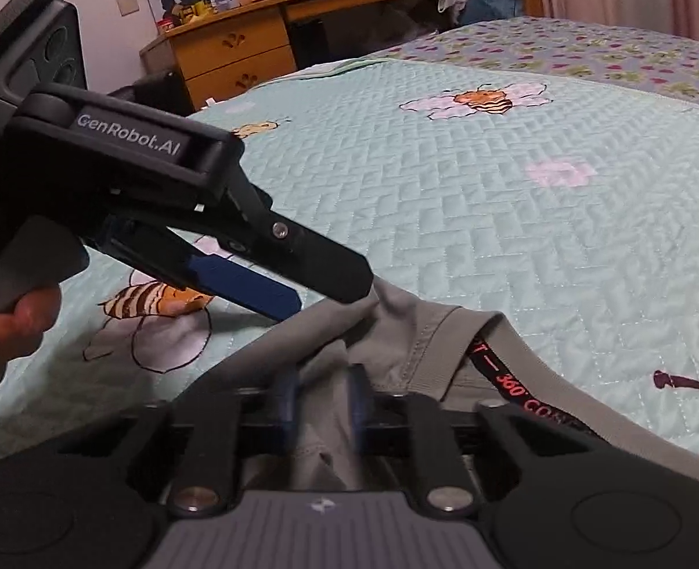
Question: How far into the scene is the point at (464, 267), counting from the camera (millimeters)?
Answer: Roughly 222 millimeters.

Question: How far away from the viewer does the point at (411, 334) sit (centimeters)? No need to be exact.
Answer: Its depth is about 18 centimeters.

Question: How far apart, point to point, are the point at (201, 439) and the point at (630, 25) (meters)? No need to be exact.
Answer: Around 2.10 meters.

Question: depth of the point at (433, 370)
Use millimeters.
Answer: The camera is 160 millimeters from the point at (433, 370).

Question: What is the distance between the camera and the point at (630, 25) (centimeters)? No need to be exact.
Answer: 133 centimeters.

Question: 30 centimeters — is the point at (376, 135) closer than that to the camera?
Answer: no

